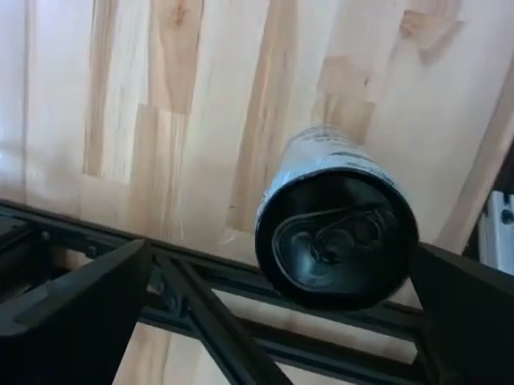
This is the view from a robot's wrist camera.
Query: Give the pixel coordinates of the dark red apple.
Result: can't see any dark red apple
Query: Measure the gap from the fingertips to the pale can @ (337, 241).
Result: 2.1 cm
